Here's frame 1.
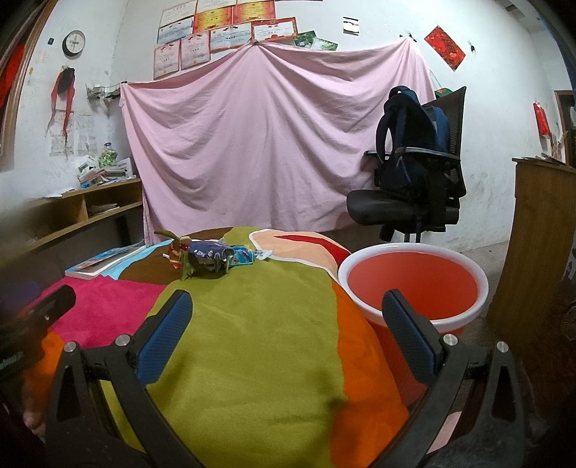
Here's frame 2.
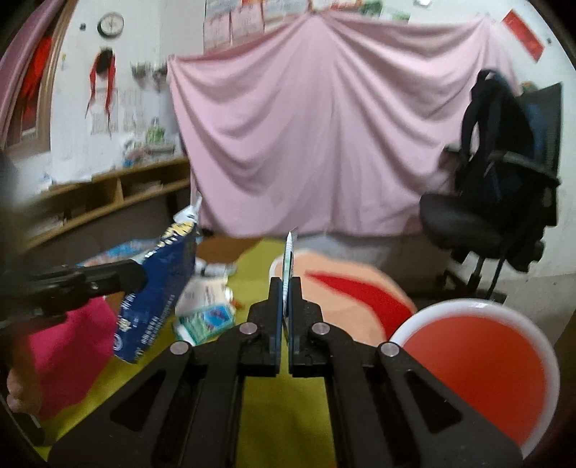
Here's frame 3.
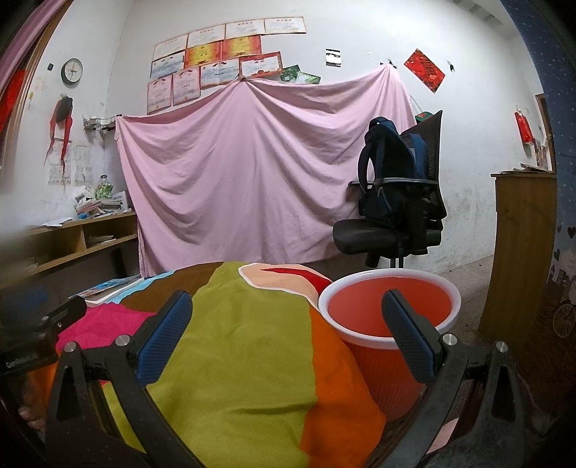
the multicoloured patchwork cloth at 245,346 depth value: 0.23 metres
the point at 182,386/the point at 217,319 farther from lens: The point at 217,319
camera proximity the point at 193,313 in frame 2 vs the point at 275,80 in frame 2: The point at 193,313 in frame 2
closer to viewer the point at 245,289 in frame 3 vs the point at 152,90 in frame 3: The point at 245,289 in frame 3
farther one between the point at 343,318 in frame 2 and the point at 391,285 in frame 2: The point at 391,285 in frame 2
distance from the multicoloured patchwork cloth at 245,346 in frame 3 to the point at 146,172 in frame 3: 1.29 metres
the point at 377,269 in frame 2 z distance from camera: 1.10 metres
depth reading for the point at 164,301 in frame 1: 0.22 metres
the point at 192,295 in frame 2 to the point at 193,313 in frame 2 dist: 0.03 metres
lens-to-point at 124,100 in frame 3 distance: 1.12 metres
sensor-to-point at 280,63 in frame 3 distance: 1.13 metres
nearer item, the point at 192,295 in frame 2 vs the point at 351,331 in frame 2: The point at 351,331 in frame 2
